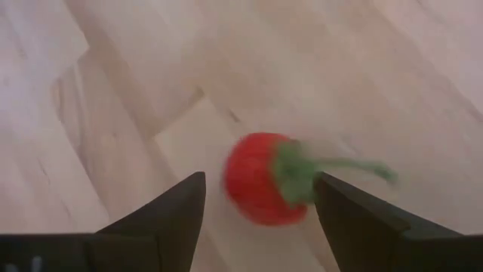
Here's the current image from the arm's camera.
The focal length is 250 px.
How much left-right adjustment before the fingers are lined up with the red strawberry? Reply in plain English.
0.4 cm to the right, approximately.

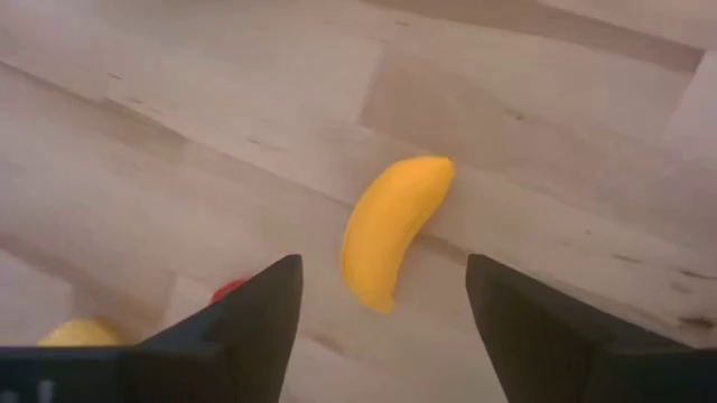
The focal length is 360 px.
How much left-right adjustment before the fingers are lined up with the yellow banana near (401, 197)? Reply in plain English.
1.3 cm to the right, approximately.

